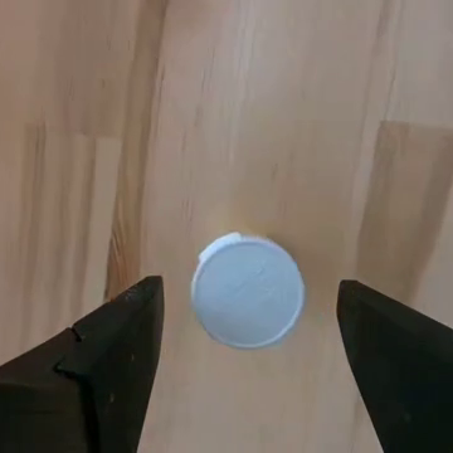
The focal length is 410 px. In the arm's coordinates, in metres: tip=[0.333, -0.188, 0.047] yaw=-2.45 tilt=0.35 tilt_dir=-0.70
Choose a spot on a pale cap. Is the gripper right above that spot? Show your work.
Pale cap: at (247, 290)
Where the gripper would land: (257, 300)
Error right in the picture ≈ -0.003 m
Error up in the picture ≈ 0.005 m
Picture right, in the arm's axes = (cos(yaw), sin(yaw)) = (cos(-2.45), sin(-2.45)) = (-0.770, -0.638)
Picture up, in the arm's axes = (-sin(yaw), cos(yaw)) = (0.638, -0.770)
Move = error right × picture right + error up × picture up = -0.003 × (-0.770, -0.638) + 0.005 × (0.638, -0.770) = (0.005, -0.002) m
Goal = tip + move = (0.333, -0.188) + (0.005, -0.002) = (0.338, -0.190) m
Length of the move = √(0.005² + (-0.002)²) = 0.005 m
Lined up (within 0.02 m)? 0.005 < 0.02, so yes
